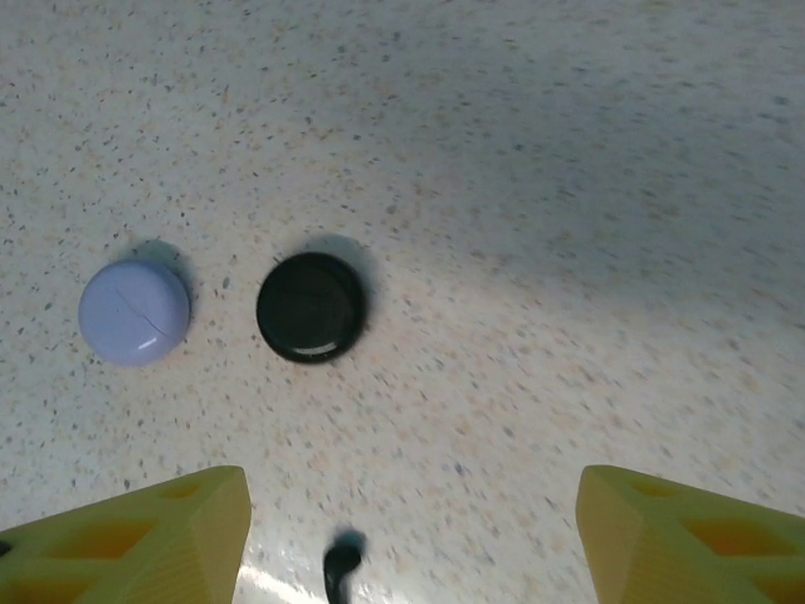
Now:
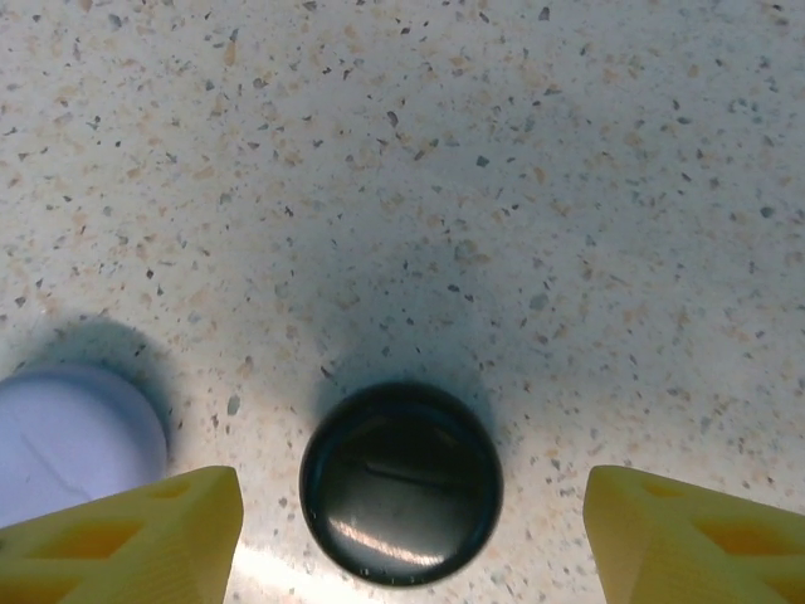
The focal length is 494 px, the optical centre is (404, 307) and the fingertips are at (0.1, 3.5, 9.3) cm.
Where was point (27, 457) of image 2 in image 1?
[118, 300]
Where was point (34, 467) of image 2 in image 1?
[122, 305]
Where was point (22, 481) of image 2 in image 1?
[114, 311]
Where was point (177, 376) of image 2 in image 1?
[196, 269]
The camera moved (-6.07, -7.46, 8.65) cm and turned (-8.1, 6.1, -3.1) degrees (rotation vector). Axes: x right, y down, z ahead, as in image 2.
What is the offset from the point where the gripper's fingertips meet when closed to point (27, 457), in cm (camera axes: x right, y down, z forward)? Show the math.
Same point in image 1: (118, 300)
Lens distortion: small
Corrected for the turn = (118, 300) rotated by (8.1, -6.1, 3.1) degrees = (41, 208)
Shift in y = 208 − 457 = -249 px
Pixels from centre = 208 − 307 = -99 px
Depth = (focal length × move down − pixels from centre × move ahead) ÷ shift = (494 × (-7.46) − (-99) × 8.65) ÷ (-249) = (-3685.24 − (-856.35)) ÷ (-249) = -2828.89 ÷ (-249) = 11.4 cm
Right of the camera = (x − centre x) × depth ÷ focal length = (27 − 404) × 11.4 ÷ 494 = -8.7 cm
Down from the camera = (y − centre y) × depth ÷ focal length = (457 − 307) × 11.4 ÷ 494 = 3.5 cm
From the fingertips = (right, down, depth) − fingertips = (-8.7, 3.5, 11.4) − (0.1, 3.5, 9.3) = (-8.8, 0.0, 2.1) cm
Is that point where the fingertips would close? no
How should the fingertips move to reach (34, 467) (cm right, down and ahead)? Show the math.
Same point in image 1: (122, 305)
Lens distortion: small
Corrected for the turn = (122, 305) rotated by (8.1, -6.1, 3.1) degrees = (45, 214)
Shift in y = 214 − 467 = -253 px
Pixels from centre = 214 − 307 = -93 px
Depth = (focal length × move down − pixels from centre × move ahead) ÷ shift = (494 × (-7.46) − (-93) × 8.65) ÷ (-253) = (-3685.24 − (-804.45)) ÷ (-253) = -2880.79 ÷ (-253) = 11.4 cm
Right of the camera ≈ -8.7 cm
Down from the camera ≈ 3.8 cm
From the fingertips = (right, down, depth) − fingertips = (-8.7, 3.8, 11.4) − (0.1, 3.5, 9.3) = (-8.8, 0.3, 2.1) cm
Is that point where the fingertips would close? no
